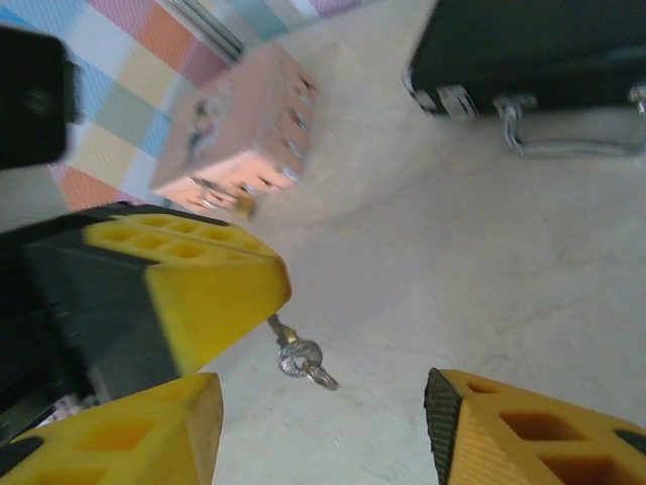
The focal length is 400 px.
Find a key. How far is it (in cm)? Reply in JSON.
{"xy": [300, 357], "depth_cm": 13.3}
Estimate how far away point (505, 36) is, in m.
0.312
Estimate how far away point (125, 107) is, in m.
0.730
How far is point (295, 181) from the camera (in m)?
0.522
